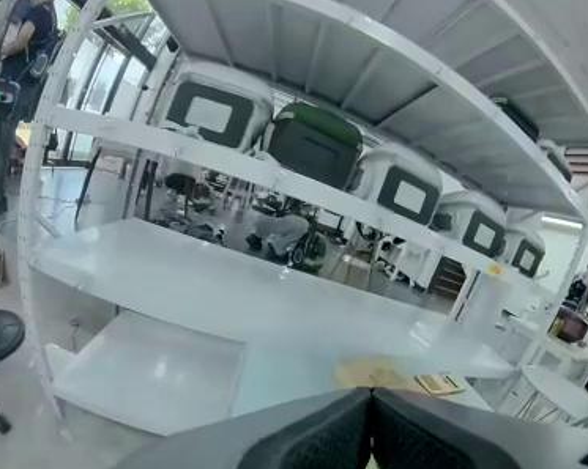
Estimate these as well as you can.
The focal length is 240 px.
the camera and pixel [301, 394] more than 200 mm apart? yes
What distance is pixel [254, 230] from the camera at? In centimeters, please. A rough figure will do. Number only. 266
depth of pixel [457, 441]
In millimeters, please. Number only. 42
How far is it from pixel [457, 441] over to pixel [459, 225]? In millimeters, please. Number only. 899
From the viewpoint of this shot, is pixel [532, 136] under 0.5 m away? no
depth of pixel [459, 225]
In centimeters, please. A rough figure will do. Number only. 74
